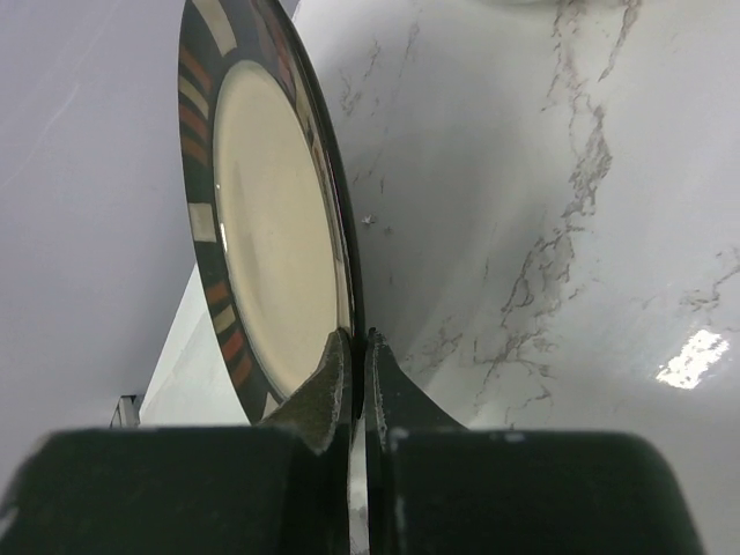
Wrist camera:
> Between the surface at <185, 172> and the surface at <634, 280>, what's closest to the camera?
a: the surface at <634, 280>
b: the surface at <185, 172>
a
> How far from the camera would you say the surface at <695, 116> is?
a: 121 millimeters
b: 372 millimeters
c: 256 millimeters
d: 176 millimeters
a
> Report the depth value at the surface at <701, 357>.
a: 113 millimeters
b: 173 millimeters
a
